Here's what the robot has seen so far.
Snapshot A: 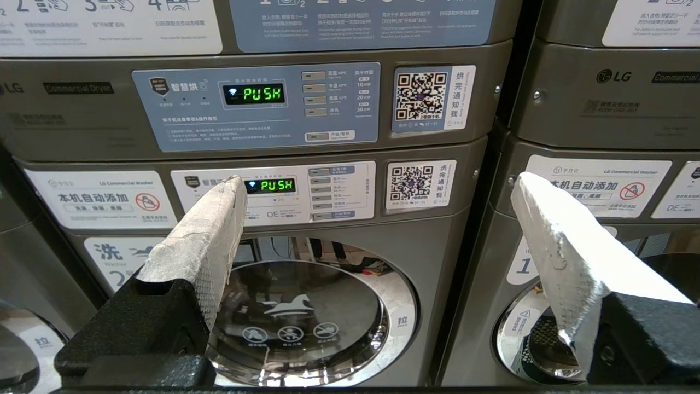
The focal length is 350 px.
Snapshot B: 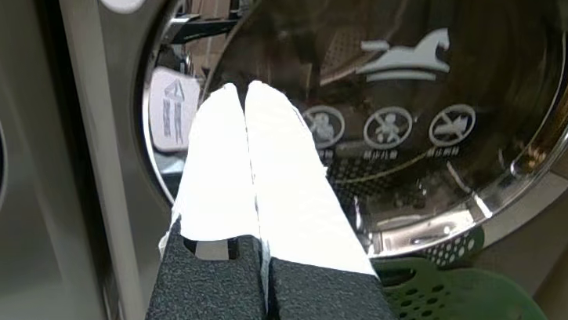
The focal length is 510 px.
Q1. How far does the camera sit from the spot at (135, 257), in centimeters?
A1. About 67.4cm

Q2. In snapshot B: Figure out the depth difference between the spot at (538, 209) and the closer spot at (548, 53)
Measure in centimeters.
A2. About 13.0cm

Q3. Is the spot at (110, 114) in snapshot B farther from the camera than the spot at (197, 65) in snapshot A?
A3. Yep

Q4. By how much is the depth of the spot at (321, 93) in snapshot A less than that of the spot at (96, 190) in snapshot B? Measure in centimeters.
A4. 24.4cm

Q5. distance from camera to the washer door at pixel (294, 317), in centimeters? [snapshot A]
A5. About 70.6cm

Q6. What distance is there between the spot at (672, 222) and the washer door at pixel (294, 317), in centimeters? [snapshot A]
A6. About 66.2cm

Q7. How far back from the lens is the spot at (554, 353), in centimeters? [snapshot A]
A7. About 78.4cm

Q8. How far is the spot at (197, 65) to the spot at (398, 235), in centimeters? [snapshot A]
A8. About 37.3cm

